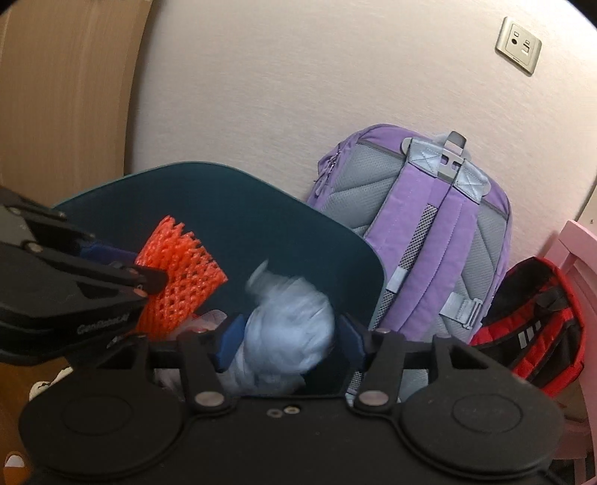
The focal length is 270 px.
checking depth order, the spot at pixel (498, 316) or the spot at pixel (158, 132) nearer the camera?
The spot at pixel (498, 316)
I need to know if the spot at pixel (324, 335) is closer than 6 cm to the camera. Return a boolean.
False
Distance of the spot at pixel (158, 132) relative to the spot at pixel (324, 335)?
~62.3 cm
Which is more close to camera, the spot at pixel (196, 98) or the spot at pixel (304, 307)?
The spot at pixel (304, 307)
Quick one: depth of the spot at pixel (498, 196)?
~32.4 cm
